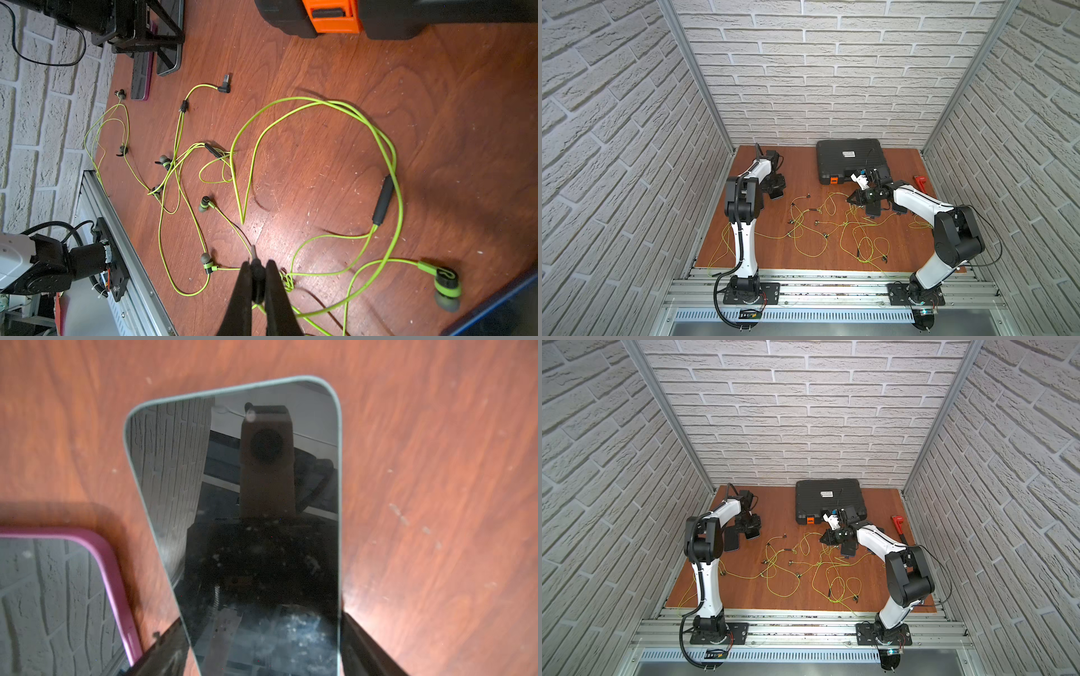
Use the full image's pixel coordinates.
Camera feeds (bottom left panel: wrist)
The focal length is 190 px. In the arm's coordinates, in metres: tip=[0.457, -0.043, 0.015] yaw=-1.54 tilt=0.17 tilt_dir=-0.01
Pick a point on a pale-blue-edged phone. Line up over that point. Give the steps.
Pale-blue-edged phone: at (234, 503)
Going straight down, the gripper lands at: (265, 619)
Gap right in the image ≈ -0.012 m
Gap up in the image ≈ 0.058 m
Image right, in the arm's axes = (cos(yaw), sin(yaw)) = (cos(-1.54), sin(-1.54)) = (0.031, -1.000)
Image up, in the arm's axes = (-sin(yaw), cos(yaw)) = (1.000, 0.031)
Move = gap right × image right + gap up × image up = -0.012 × (0.031, -1.000) + 0.058 × (1.000, 0.031) = (0.058, 0.014) m
Goal = tip + move = (0.457, -0.043) + (0.058, 0.014) = (0.515, -0.029) m
Distance to move = √(0.058² + 0.014²) = 0.060 m
Lined up to begin with (within 0.02 m)? 0.060 ≥ 0.02, so no
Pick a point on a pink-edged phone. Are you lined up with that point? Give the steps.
Pink-edged phone: at (58, 602)
Going straight down, the gripper lands at: (265, 619)
Gap right in the image ≈ -0.104 m
Gap up in the image ≈ 0.010 m
Image right, in the arm's axes = (cos(yaw), sin(yaw)) = (cos(-1.54), sin(-1.54)) = (0.031, -1.000)
Image up, in the arm's axes = (-sin(yaw), cos(yaw)) = (1.000, 0.031)
Move = gap right × image right + gap up × image up = -0.104 × (0.031, -1.000) + 0.010 × (1.000, 0.031) = (0.007, 0.104) m
Goal = tip + move = (0.457, -0.043) + (0.007, 0.104) = (0.464, 0.061) m
Distance to move = √(0.007² + 0.104²) = 0.104 m
Lined up (within 0.02 m)? 0.104 ≥ 0.02, so no
